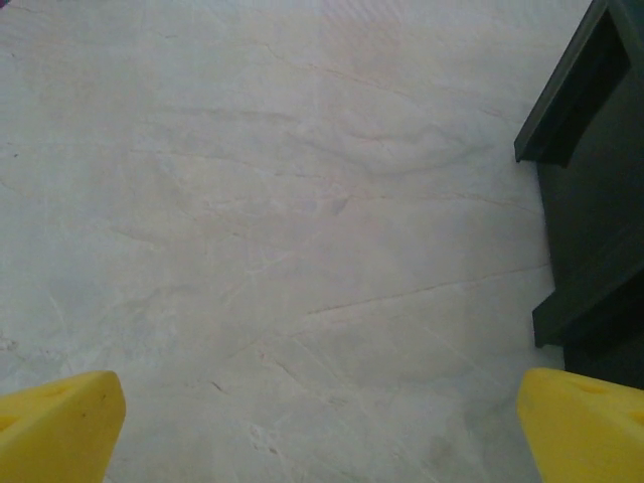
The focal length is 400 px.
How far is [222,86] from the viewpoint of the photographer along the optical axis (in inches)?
8.93

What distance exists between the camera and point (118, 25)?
266 mm

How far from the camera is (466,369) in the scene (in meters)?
0.14

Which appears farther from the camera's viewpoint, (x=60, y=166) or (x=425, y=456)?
(x=60, y=166)

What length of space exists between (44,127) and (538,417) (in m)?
0.25

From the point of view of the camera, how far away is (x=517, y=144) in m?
0.19

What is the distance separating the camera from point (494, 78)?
0.23 m

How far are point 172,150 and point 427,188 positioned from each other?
0.412ft

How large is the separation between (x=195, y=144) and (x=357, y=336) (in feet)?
0.41

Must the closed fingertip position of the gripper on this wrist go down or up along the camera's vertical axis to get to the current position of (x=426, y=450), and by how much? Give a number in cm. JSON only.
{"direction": "down", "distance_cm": 2.9}

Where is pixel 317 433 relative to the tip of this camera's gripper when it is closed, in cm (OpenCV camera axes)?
(0.0, 2.5, 3.2)

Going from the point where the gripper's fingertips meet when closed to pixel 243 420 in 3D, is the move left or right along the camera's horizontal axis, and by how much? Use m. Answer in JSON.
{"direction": "left", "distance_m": 0.024}

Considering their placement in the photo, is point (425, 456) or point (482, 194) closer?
point (425, 456)

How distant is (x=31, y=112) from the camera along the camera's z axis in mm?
215

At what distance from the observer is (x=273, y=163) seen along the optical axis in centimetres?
19.1

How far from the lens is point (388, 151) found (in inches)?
7.68

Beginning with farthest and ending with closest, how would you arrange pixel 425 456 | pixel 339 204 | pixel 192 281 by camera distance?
pixel 339 204 → pixel 192 281 → pixel 425 456

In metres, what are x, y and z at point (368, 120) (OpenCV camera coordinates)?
(0.028, -0.065, 0.208)

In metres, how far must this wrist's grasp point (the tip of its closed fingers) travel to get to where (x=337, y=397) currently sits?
0.04

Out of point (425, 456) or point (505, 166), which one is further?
point (505, 166)

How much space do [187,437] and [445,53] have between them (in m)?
0.25

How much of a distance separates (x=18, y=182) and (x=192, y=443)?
0.496ft

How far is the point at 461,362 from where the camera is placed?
0.14m

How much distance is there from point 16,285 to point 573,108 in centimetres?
23.3

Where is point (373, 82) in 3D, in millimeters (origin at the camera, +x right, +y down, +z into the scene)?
(33, -93, 227)

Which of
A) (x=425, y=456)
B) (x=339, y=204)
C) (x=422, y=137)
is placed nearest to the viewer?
(x=425, y=456)

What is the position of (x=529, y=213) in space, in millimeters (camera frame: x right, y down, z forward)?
(94, -13, 173)
